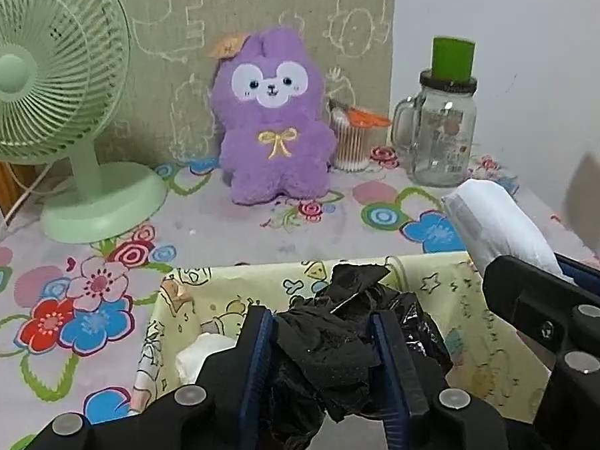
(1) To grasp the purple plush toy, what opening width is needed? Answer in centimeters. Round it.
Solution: about 12 cm
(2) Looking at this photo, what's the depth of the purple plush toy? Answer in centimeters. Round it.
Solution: about 46 cm
